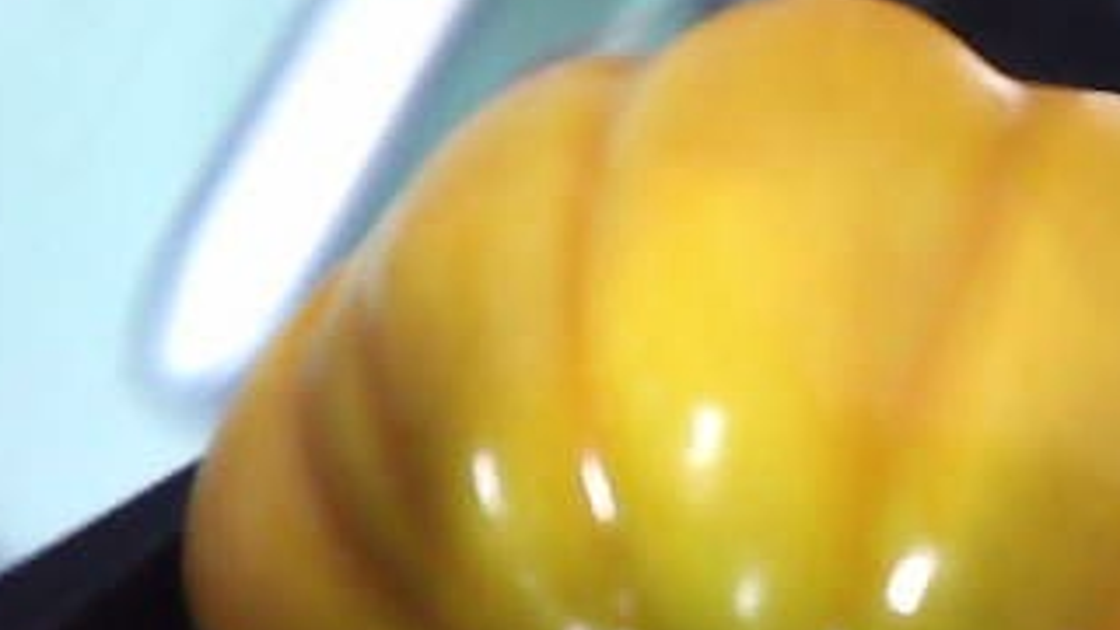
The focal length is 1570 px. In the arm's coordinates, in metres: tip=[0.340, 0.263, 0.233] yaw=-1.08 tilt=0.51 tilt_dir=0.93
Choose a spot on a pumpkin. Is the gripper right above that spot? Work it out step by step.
Pumpkin: at (792, 481)
Where the gripper would land: (800, 486)
Error right in the image ≈ 0.009 m
Error up in the image ≈ 0.006 m
Image right, in the arm's axes = (cos(yaw), sin(yaw)) = (cos(-1.08), sin(-1.08)) = (0.471, -0.882)
Image up, in the arm's axes = (-sin(yaw), cos(yaw)) = (0.882, 0.471)
Move = error right · image right + error up · image up = 0.009 · (0.471, -0.882) + 0.006 · (0.882, 0.471) = (0.010, -0.005) m
Goal = tip + move = (0.340, 0.263) + (0.010, -0.005) = (0.350, 0.258) m
Length of the move = √(0.010² + (-0.005)²) = 0.011 m
Lined up (within 0.02 m)? 0.011 < 0.02, so yes
